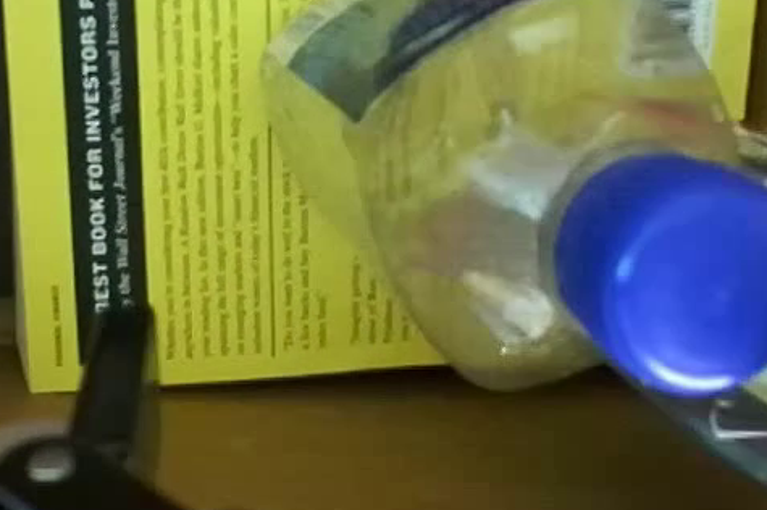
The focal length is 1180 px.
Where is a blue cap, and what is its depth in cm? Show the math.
Location: (683, 259)
Endpoints: (643, 385), (716, 164)
Size in pixels = sqrt((716 - 643)^2 + (385 - 164)^2) = 233 px
Actual size: about 3.0 cm
Distance from the camera = focal length * actual size / size in pixels = 1180 * 3.0 / 233 = 15.2 cm
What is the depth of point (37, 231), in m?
0.318
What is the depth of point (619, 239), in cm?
15.4
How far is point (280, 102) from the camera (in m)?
0.294
